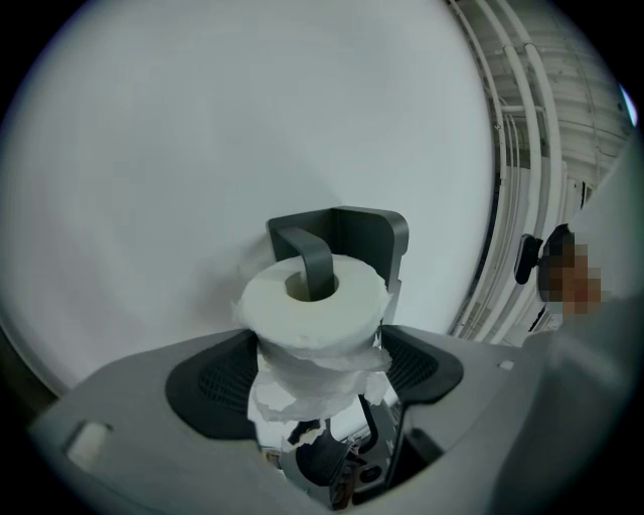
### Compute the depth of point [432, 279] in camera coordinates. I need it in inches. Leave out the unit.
17.9

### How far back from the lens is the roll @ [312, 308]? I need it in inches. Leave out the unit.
2.7

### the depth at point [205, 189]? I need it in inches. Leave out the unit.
4.7

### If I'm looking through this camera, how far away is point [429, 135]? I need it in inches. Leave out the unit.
9.4

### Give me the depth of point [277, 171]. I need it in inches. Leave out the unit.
5.8

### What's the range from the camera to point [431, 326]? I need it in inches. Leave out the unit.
28.5

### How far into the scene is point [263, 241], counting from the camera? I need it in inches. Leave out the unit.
6.5

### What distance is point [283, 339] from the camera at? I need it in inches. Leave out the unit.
2.2

